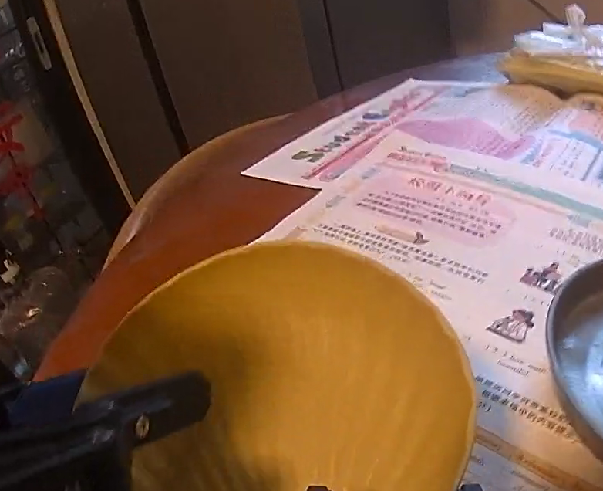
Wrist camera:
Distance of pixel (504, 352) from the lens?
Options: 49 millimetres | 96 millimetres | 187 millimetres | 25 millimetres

187 millimetres

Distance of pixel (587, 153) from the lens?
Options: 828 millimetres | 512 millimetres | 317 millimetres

317 millimetres

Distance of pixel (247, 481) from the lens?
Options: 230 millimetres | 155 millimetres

155 millimetres

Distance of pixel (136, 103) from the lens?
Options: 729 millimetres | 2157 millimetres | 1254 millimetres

1254 millimetres

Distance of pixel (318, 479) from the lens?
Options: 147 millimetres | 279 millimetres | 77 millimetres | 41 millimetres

147 millimetres

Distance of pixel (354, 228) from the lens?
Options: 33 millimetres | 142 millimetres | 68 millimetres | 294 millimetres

294 millimetres

